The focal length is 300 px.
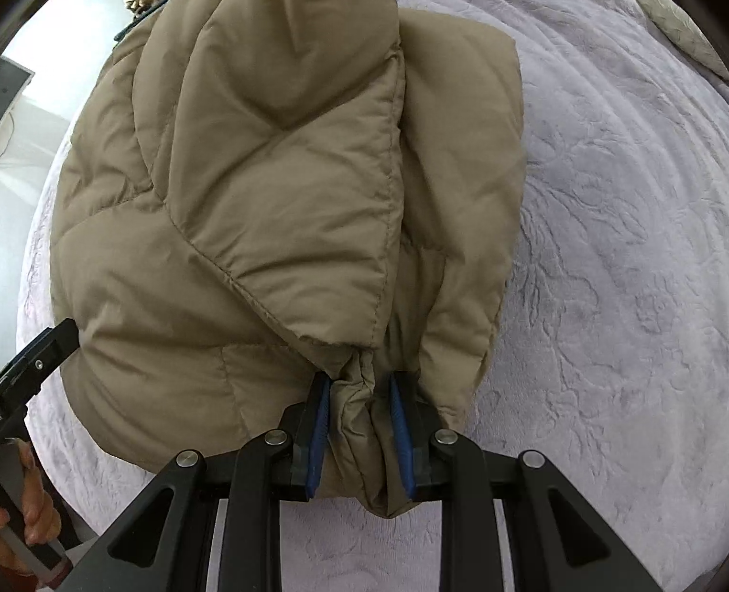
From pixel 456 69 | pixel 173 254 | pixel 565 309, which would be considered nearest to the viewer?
pixel 456 69

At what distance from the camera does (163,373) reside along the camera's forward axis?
10.2cm

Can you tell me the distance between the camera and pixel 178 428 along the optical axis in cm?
10.1

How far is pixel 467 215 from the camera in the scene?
76 millimetres

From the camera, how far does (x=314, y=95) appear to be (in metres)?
0.079

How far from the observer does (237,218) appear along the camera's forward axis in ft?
0.285

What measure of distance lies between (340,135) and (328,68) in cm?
2.7

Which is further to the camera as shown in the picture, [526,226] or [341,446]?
[526,226]

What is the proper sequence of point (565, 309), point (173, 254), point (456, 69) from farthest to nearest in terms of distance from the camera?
point (565, 309) → point (173, 254) → point (456, 69)

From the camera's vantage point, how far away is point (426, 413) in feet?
0.277

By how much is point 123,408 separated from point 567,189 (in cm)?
27.0

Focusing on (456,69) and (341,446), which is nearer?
(456,69)

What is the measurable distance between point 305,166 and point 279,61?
1.57 inches

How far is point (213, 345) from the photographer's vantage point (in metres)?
0.104

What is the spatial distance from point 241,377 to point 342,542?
0.388 feet

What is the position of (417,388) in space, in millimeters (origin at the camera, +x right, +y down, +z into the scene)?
(18, 31, 95)

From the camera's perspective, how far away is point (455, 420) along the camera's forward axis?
9.3cm

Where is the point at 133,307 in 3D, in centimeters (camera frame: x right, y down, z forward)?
(-9.5, 0.4, 9.3)

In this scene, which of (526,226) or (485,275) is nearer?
(485,275)

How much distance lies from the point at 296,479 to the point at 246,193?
0.086 metres

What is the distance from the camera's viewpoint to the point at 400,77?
0.253 ft

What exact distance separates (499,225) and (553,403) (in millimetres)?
107

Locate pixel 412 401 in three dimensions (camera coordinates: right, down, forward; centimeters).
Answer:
(1.6, 3.4, 9.0)
